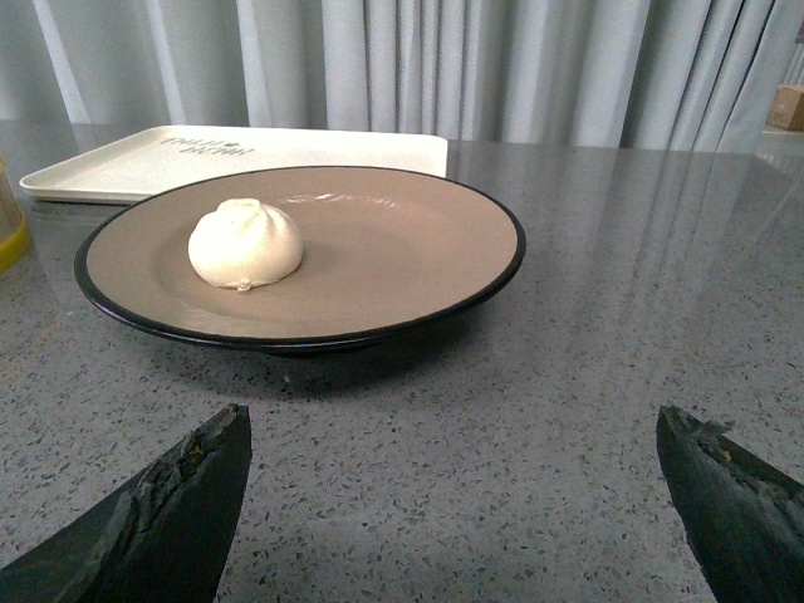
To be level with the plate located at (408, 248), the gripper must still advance 20.5 cm.
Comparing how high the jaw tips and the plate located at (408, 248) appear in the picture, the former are lower.
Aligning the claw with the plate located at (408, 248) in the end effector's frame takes 0.5 cm to the left and 5.1 cm down.
